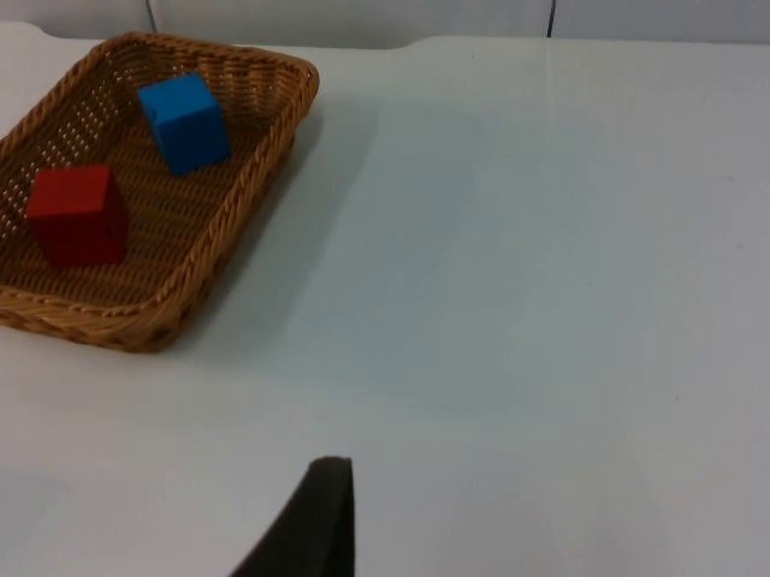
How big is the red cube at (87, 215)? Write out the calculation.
True span ≈ 6.6 cm
Opposite edges: (28, 221), (126, 212)
Span in the image = √((126 − 28)² + (221 − 212)²) = 98 px
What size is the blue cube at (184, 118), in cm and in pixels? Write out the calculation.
True span ≈ 6.9 cm
Opposite edges: (170, 78), (202, 165)
Span in the image = √((202 − 170)² + (165 − 78)²) = 93 px
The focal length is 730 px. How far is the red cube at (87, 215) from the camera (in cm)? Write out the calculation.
Depth = focal length × true span / span in the image = 730 × 6.6 / 98 = 49.2 cm
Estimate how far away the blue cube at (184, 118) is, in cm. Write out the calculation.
Depth = focal length × true span / span in the image = 730 × 6.9 / 93 = 54.2 cm
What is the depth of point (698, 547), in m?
0.392
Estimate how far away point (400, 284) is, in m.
0.519
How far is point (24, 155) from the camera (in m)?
0.538
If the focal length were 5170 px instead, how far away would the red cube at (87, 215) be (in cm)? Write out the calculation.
Depth = focal length × true span / span in the image = 5170 × 6.6 / 98 = 348.2 cm
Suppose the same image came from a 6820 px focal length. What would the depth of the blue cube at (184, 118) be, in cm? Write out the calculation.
Depth = focal length × true span / span in the image = 6820 × 6.9 / 93 = 506.0 cm
